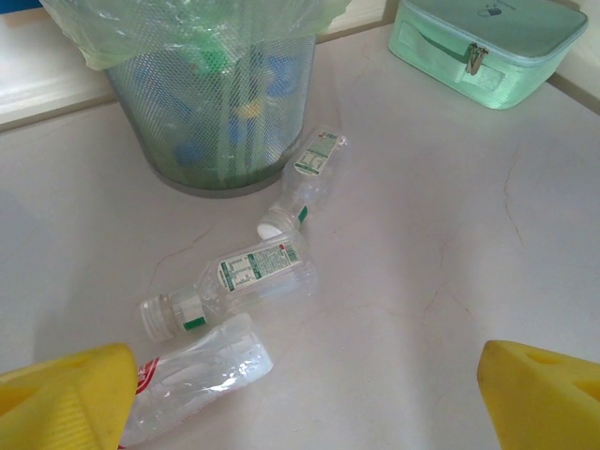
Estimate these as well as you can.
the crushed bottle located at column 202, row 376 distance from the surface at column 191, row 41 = 0.260 m
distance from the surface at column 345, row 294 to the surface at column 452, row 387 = 0.132 m
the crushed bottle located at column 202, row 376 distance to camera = 0.288 m
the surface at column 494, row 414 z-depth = 0.088 m
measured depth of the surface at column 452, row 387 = 0.342 m
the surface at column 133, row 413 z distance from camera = 0.274 m
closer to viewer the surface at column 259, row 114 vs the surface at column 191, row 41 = The surface at column 191, row 41
